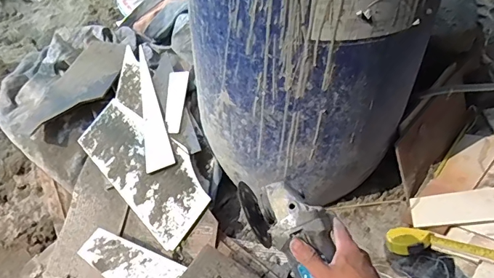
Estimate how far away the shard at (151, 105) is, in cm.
110.1
